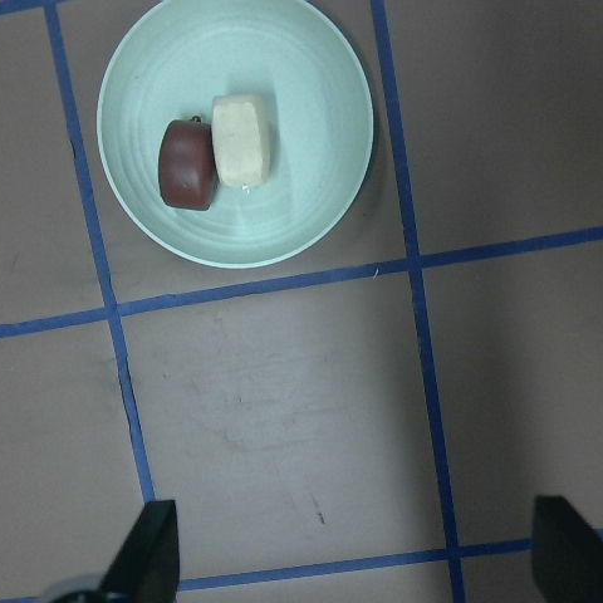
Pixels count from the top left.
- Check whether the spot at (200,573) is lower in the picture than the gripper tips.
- Yes
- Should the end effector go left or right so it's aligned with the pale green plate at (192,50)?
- Left
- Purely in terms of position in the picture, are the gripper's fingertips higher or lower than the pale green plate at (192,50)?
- Lower
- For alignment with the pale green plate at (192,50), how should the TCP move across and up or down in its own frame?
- Left: 0.10 meters, up: 0.22 meters
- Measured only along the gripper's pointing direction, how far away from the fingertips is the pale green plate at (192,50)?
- 0.29 meters
